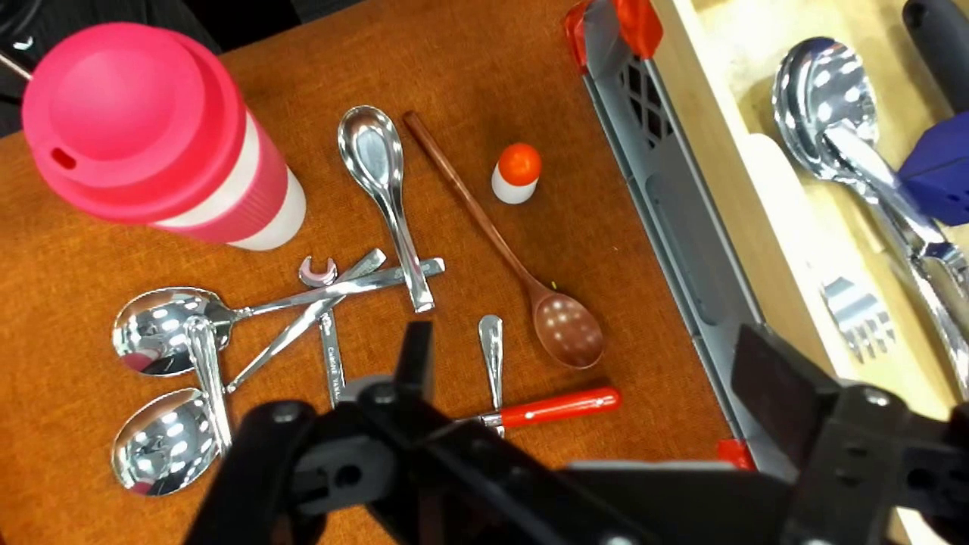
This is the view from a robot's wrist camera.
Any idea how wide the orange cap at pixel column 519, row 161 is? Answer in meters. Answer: 0.028
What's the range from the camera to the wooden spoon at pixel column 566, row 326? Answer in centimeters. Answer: 39.4
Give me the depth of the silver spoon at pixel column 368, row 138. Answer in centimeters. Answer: 39.8
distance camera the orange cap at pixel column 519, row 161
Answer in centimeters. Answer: 36.1
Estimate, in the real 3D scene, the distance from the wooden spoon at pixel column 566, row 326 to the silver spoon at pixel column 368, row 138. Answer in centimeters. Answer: 19.5
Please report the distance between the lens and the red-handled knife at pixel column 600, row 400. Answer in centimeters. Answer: 38.1
